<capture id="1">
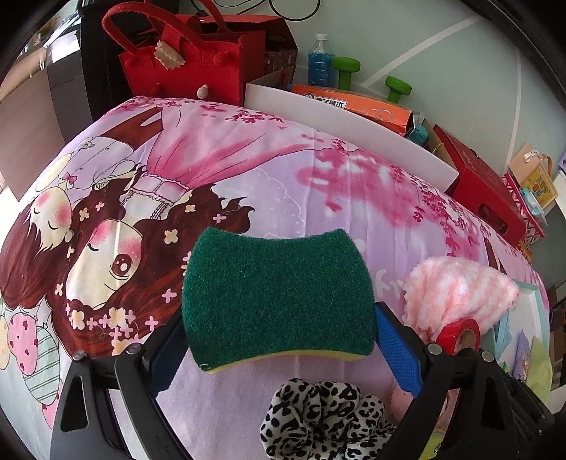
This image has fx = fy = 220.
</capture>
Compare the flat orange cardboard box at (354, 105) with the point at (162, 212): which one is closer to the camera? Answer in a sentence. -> It looks like the point at (162, 212) is nearer.
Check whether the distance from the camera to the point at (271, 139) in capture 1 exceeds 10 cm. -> Yes
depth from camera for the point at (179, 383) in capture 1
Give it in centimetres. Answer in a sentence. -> It's roughly 10.2 cm from the lens.
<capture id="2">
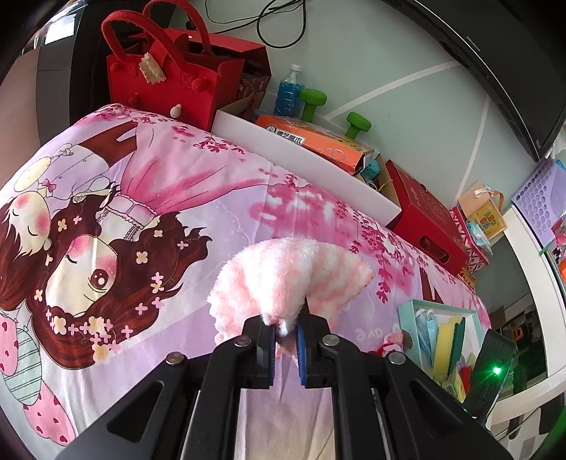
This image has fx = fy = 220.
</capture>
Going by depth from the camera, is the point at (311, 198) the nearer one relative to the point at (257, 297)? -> No
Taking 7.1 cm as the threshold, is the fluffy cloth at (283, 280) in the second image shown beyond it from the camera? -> Yes
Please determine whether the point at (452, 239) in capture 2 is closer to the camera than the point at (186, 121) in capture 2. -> No
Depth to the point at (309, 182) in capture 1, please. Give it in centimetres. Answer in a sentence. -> It's roughly 21.9 cm from the lens.
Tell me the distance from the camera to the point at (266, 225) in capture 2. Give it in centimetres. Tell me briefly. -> Somewhere near 25.8 cm.
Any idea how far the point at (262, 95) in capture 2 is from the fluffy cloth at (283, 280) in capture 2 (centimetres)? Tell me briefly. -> Straight line: 61.8 cm.
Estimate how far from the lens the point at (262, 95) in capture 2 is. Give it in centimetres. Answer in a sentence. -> I'd estimate 52.8 cm.
